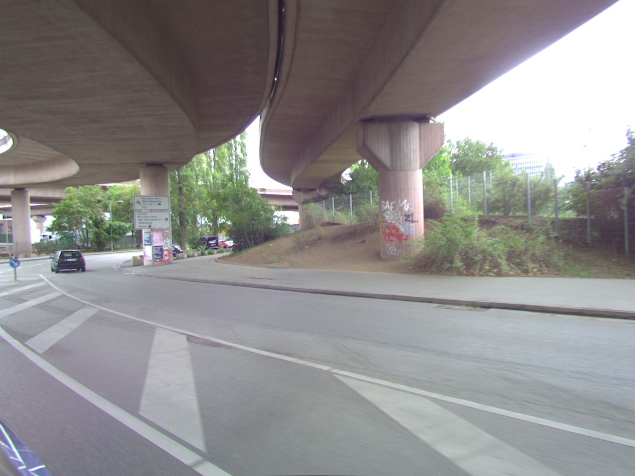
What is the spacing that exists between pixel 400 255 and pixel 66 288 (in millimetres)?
13399

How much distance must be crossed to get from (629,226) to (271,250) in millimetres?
19206

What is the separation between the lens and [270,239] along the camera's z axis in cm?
3452

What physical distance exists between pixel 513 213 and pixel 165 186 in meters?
23.1

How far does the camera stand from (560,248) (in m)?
14.0

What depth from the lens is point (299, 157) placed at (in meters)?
39.7

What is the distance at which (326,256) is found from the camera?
67.2 feet

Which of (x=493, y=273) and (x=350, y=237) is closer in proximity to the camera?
(x=493, y=273)

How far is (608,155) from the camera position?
1270 cm

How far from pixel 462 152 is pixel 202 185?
40.9 m

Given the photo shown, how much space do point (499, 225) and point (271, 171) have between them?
142 feet

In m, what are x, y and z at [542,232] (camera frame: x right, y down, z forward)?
(8.58, -0.20, 15.06)

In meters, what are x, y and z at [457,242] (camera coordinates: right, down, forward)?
(4.84, 0.14, 13.71)

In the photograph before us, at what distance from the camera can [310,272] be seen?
16.4 meters

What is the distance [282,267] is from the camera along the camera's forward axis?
19.3 m

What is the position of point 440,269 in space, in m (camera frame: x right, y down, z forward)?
(4.37, 1.10, 14.00)

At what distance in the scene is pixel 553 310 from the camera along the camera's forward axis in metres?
7.73

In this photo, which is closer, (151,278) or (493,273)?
(493,273)

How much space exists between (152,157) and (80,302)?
17533mm

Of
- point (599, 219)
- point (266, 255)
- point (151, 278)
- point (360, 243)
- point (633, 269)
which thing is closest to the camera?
point (633, 269)

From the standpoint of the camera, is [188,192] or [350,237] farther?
[188,192]

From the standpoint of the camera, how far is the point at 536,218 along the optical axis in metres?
15.5

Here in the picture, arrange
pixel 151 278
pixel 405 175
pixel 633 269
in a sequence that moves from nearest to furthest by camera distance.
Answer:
1. pixel 633 269
2. pixel 405 175
3. pixel 151 278
